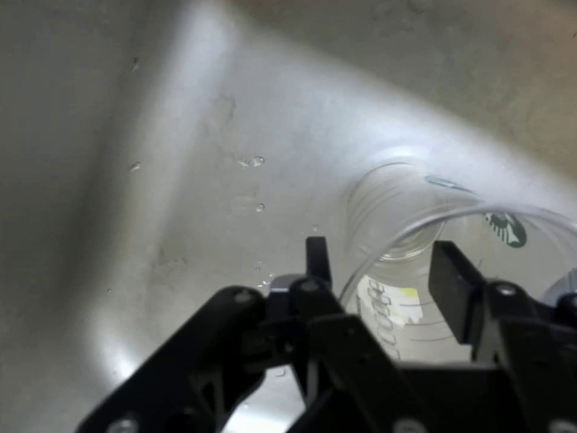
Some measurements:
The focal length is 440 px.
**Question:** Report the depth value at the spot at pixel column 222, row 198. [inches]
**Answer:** 10.7in

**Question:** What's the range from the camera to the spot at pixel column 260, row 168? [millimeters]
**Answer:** 265mm

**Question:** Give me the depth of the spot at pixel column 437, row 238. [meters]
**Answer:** 0.275m

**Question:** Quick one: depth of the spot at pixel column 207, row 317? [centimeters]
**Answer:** 11.0cm

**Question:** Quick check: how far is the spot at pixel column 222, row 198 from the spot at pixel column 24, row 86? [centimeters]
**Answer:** 13.3cm

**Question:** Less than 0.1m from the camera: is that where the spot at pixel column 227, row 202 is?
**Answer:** no

